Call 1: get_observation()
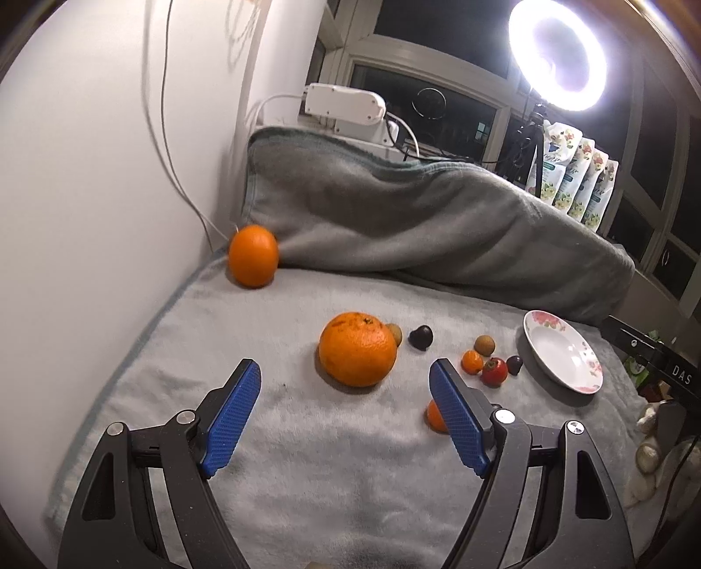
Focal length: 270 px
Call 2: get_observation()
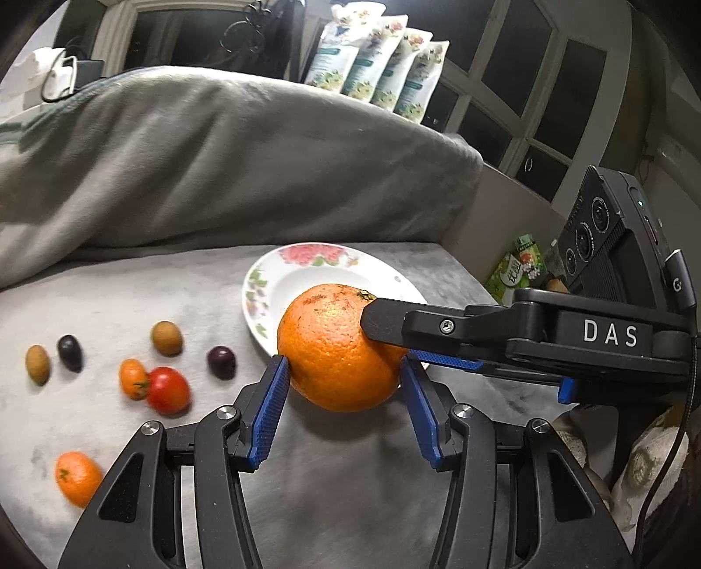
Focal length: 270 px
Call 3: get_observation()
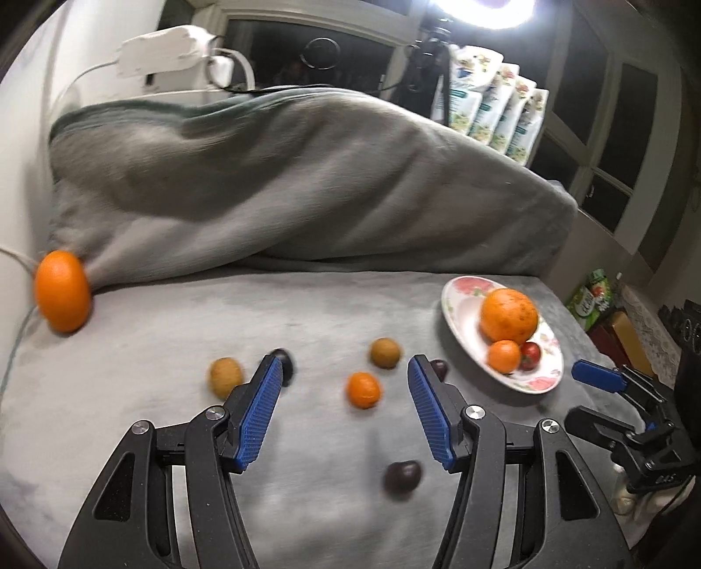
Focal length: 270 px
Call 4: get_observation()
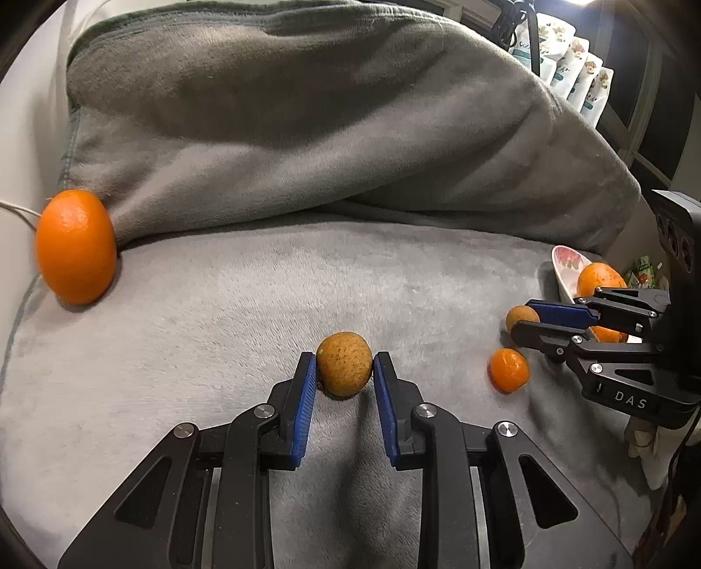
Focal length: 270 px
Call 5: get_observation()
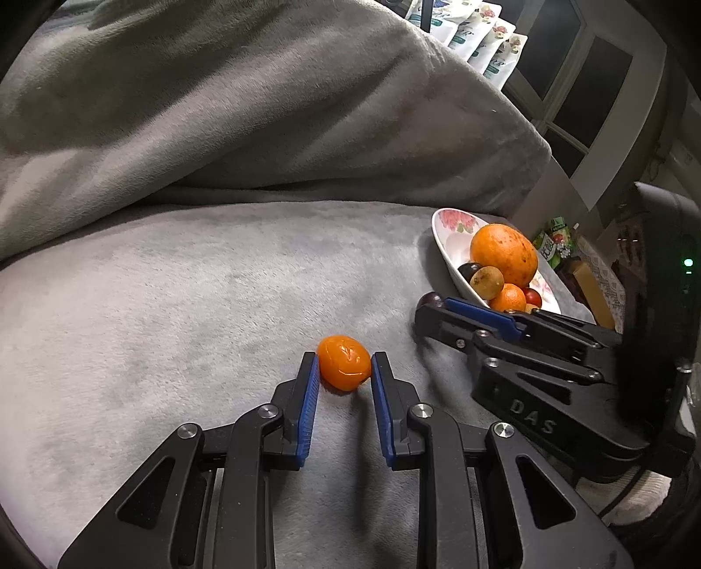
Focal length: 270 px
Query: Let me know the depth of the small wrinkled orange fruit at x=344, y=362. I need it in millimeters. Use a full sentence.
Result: The camera is separated from the small wrinkled orange fruit at x=344, y=362 by 120 mm.
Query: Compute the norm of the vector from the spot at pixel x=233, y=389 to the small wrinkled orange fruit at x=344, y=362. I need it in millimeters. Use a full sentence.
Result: The distance separating the spot at pixel x=233, y=389 and the small wrinkled orange fruit at x=344, y=362 is roughly 53 mm.
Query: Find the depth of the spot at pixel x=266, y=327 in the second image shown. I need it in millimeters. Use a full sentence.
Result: The photo places the spot at pixel x=266, y=327 in the second image shown at a depth of 197 mm.
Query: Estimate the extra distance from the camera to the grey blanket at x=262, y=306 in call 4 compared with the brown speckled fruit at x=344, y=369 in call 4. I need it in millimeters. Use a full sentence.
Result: The range offset of the grey blanket at x=262, y=306 in call 4 beyond the brown speckled fruit at x=344, y=369 in call 4 is 35 mm.
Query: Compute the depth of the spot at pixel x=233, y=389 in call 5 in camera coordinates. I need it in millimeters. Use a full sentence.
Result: From the look of it, the spot at pixel x=233, y=389 in call 5 is 110 mm from the camera.
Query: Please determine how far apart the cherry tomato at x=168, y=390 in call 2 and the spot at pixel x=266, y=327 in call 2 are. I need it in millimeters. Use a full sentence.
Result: The cherry tomato at x=168, y=390 in call 2 and the spot at pixel x=266, y=327 in call 2 sit about 88 mm from each other.
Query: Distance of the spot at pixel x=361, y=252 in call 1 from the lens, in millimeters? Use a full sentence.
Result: The estimated depth of the spot at pixel x=361, y=252 in call 1 from the camera is 375 mm.
